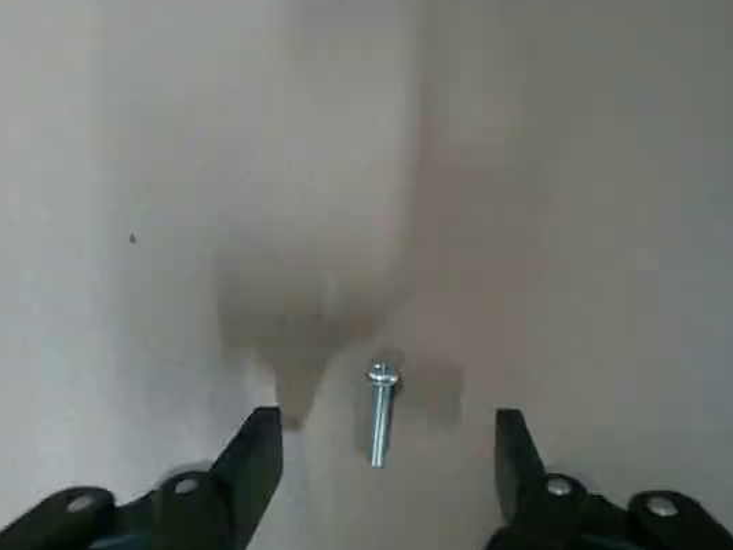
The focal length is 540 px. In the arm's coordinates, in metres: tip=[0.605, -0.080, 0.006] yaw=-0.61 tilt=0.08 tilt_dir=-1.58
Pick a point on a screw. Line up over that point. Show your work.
Screw: pixel (380, 414)
Where the gripper would land: (390, 417)
Offset right in the image ≈ -0.003 m
Offset up in the image ≈ 0.001 m
Image right, in the arm's axes = (cos(yaw), sin(yaw)) = (cos(-0.61), sin(-0.61)) = (0.820, -0.573)
Image up, in the arm's axes = (-sin(yaw), cos(yaw)) = (0.573, 0.820)
Move = offset right × image right + offset up × image up = -0.003 × (0.820, -0.573) + 0.001 × (0.573, 0.820) = (-0.002, 0.003) m
New position = tip + move = (0.605, -0.080) + (-0.002, 0.003) = (0.603, -0.077) m
Distance to move = √((-0.002)² + 0.003²) = 0.004 m
Lined up already (within 0.02 m)? 0.004 < 0.02, so yes
